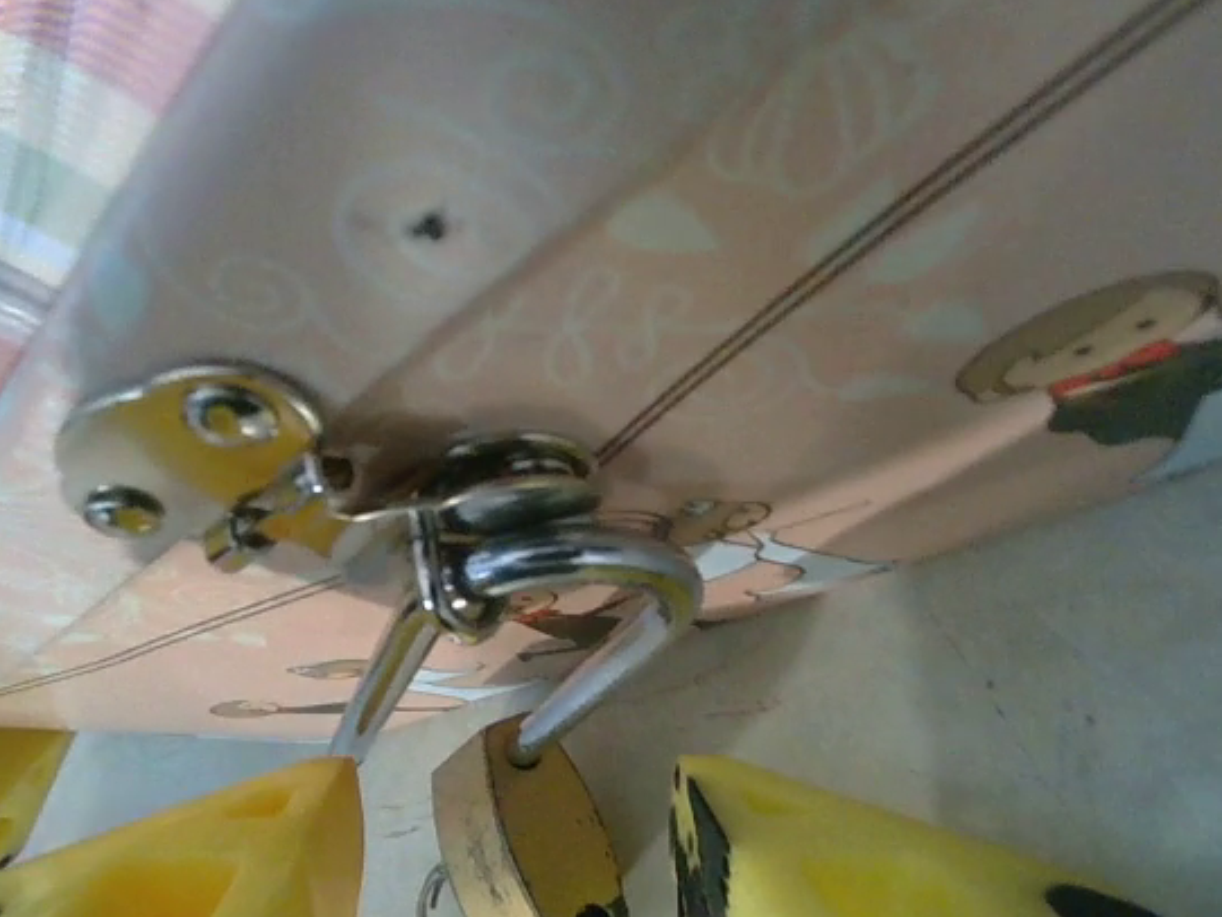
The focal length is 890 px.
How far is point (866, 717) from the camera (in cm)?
9.5
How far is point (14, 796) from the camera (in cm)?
14.8
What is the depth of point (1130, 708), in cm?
7.7
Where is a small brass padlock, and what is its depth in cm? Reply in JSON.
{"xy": [529, 866], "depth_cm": 10.7}
